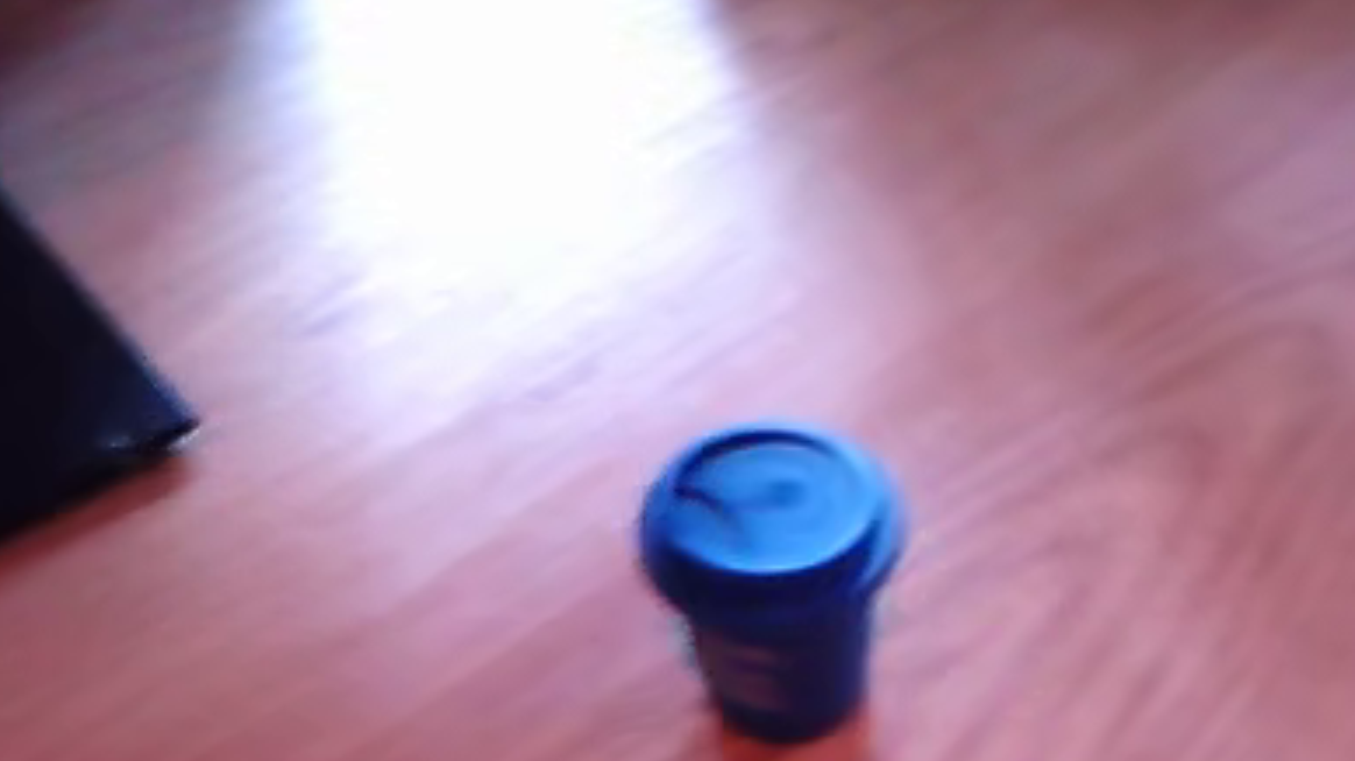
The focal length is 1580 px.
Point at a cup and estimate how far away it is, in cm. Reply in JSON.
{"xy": [780, 521], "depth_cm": 21.0}
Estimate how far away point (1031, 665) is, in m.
0.24
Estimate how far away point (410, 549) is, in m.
0.27
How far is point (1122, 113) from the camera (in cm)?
34.0
